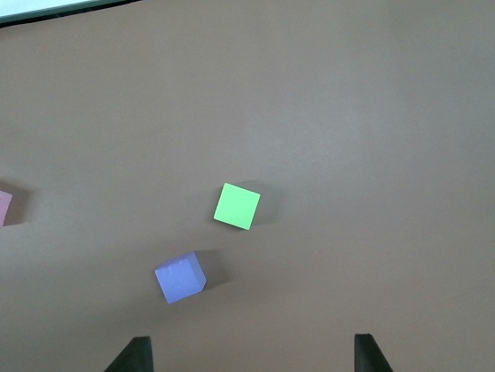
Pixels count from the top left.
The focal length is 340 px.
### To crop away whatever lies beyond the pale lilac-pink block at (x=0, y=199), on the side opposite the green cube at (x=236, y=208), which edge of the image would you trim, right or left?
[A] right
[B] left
B

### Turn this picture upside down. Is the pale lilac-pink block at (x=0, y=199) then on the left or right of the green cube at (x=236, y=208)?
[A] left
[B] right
B

